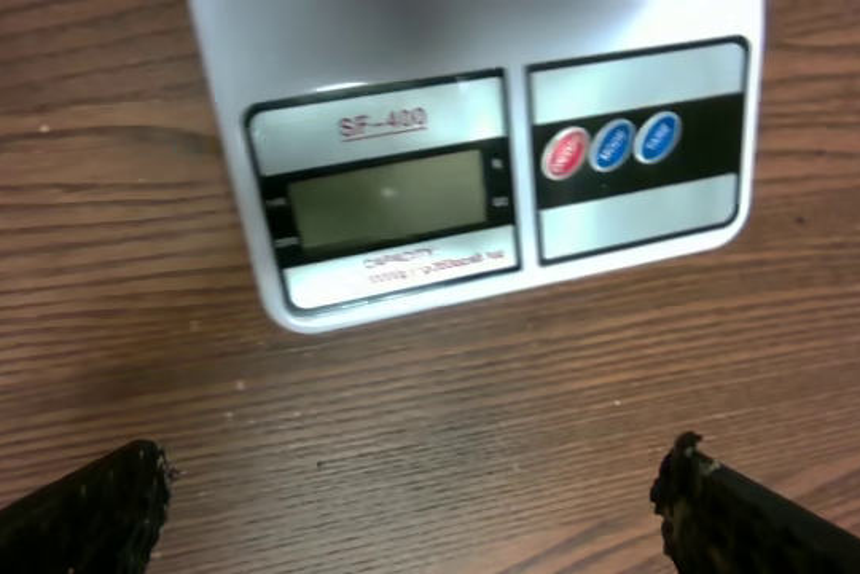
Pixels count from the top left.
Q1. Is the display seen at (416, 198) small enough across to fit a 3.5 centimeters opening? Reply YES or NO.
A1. YES

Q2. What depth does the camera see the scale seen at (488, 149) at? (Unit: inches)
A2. That's 5.5 inches.

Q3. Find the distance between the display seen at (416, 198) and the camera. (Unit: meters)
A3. I'd say 0.141 meters.

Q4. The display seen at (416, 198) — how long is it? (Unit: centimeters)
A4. I make the display seen at (416, 198) about 5.2 centimeters.

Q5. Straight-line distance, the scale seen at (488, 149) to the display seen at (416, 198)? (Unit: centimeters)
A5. Roughly 2.4 centimeters.

